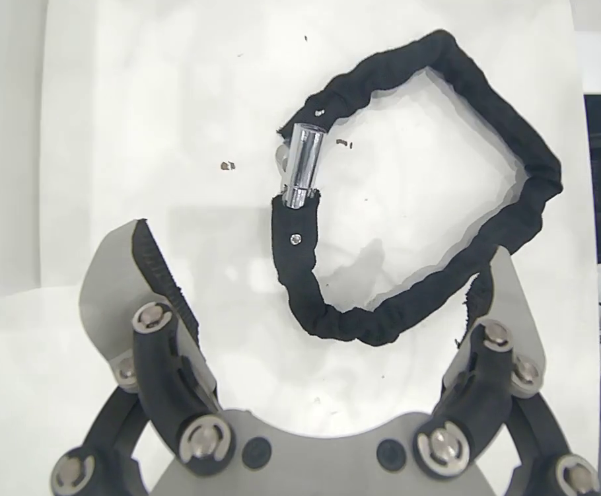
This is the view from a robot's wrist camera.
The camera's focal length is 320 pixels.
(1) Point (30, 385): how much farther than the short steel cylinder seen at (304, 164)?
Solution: 2.9cm
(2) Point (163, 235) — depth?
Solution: 20.9cm
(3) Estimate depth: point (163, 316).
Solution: 8.7cm
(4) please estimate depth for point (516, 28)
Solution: 22.0cm
